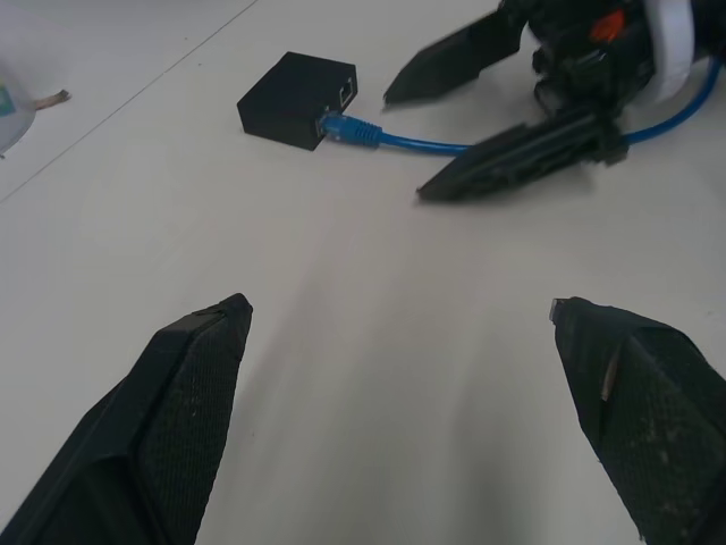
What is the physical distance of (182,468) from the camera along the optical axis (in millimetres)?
67

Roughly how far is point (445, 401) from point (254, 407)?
66mm

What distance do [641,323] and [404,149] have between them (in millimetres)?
171

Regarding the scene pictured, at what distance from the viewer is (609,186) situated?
0.661 feet

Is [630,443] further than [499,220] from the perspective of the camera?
No

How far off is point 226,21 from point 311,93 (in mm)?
145

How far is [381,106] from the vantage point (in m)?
0.25

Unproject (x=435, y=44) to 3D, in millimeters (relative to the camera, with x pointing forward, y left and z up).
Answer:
(229, -37, 119)

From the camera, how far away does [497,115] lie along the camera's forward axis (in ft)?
0.78

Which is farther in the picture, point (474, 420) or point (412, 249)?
point (412, 249)

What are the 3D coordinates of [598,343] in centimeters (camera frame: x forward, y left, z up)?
(8.1, -4.3, -1.2)

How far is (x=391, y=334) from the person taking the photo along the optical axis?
0.17 meters

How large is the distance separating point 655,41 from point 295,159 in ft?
0.52

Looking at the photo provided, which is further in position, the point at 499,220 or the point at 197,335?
the point at 499,220

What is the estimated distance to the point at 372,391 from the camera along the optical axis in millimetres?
158

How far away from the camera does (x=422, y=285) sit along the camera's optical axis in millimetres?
181

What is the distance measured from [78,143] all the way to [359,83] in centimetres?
16.5

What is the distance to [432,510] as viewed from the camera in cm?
13.5

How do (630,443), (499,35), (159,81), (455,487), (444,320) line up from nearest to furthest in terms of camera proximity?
(630,443)
(455,487)
(444,320)
(499,35)
(159,81)

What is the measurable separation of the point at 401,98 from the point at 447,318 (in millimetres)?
136

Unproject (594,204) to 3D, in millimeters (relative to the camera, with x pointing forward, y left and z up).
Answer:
(196, -102, 31)

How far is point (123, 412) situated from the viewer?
0.200 feet

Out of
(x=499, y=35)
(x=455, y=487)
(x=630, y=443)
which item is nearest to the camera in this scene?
(x=630, y=443)
